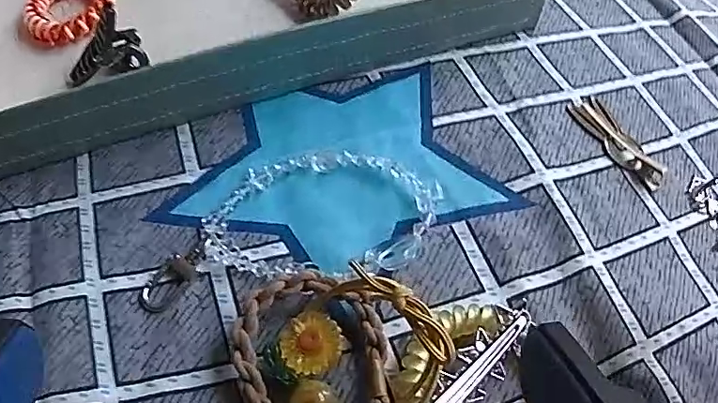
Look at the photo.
With y measured downward from the top of the image, whose center has the higher y number, the blue star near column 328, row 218 or the sunflower charm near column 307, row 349?
a. the sunflower charm
b. the blue star

a. the sunflower charm

Cropping away the lower part of the picture bit by bit, which of the sunflower charm or the silver clip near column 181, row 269 is the last to remain?
a. the sunflower charm
b. the silver clip

b. the silver clip

A vertical partition drawn in the image halfway between the silver clip and the blue star splits the picture in two. Which part holds the blue star: right or left?
a. left
b. right

b. right

If this photo were flipped top-to-bottom, would the blue star be to the right or left of the silver clip?
a. left
b. right

b. right

